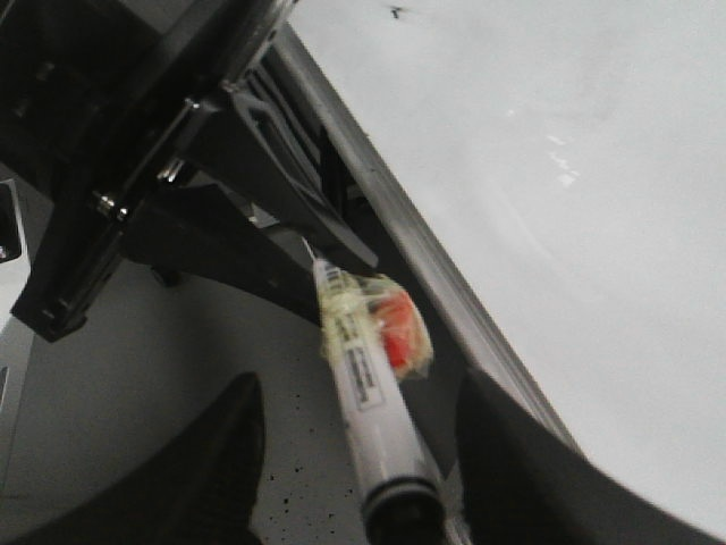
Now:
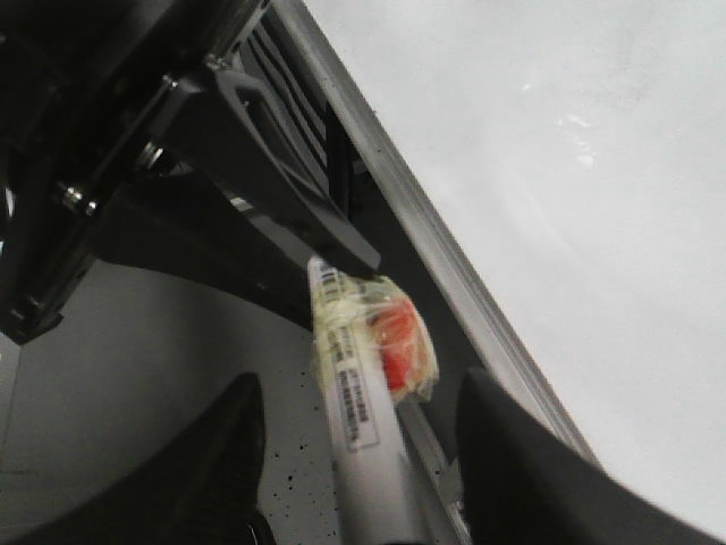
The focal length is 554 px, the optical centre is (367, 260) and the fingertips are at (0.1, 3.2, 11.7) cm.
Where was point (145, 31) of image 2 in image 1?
[171, 60]
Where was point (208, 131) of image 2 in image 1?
[227, 148]
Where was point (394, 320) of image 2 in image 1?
[392, 308]
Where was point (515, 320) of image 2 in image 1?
[502, 324]
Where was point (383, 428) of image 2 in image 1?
[385, 393]
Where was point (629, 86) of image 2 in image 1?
[596, 108]
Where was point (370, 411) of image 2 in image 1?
[376, 380]
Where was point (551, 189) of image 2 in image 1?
[532, 202]
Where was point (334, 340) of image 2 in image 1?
[340, 325]
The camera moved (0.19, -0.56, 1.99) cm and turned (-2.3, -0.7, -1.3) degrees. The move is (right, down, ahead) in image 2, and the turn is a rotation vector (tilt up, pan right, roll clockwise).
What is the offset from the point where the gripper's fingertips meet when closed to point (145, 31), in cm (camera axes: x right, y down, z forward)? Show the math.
In image 1: (171, 60)
Lens distortion: small
Without the rotation = (171, 60) rotated by (2.3, 0.7, 1.3) degrees = (180, 31)
Disparity in x = 180 - 145 = 35 px
Pixels from centre = 180 - 367 = -187 px
Depth = (focal length · move right - pixels from centre · move ahead) / disparity = (554 · 0.19 - (-187) · 1.99) / 35 = (105.26 - (-372.13)) / 35 = 477.39 / 35 = 13.6 cm
Right of the camera = (x - centre x) · depth / focal length = (145 - 367) · 13.6 / 554 = -5.4 cm
Down from the camera = (y - centre y) · depth / focal length = (31 - 260) · 13.6 / 554 = -5.6 cm
Offset = (right, down, depth) - fingertips = (-5.4, -5.6, 13.6) - (0.1, 3.2, 11.7) = (-5.5, -8.8, 1.9) cm
If I closed now, would that point be between the fingertips? no
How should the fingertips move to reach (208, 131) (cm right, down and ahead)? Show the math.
In image 1: (227, 148)
Lens distortion: small
Without the rotation = (227, 148) rotated by (2.3, 0.7, 1.3) degrees = (236, 122)
Disparity in x = 236 - 208 = 28 px
Pixels from centre = 236 - 367 = -131 px
Depth = (focal length · move right - pixels from centre · move ahead) / disparity = (554 · 0.19 - (-131) · 1.99) / 28 = (105.26 - (-260.69)) / 28 = 365.95 / 28 = 13.1 cm
Right of the camera = (x - centre x) · depth / focal length = (208 - 367) · 13.1 / 554 = -3.8 cm
Down from the camera = (y - centre y) · depth / focal length = (131 - 260) · 13.1 / 554 = -3.1 cm
Offset = (right, down, depth) - fingertips = (-3.8, -3.1, 13.1) - (0.1, 3.2, 11.7) = (-3.9, -6.3, 1.4) cm
If I closed now, would that point be between the fingertips? no
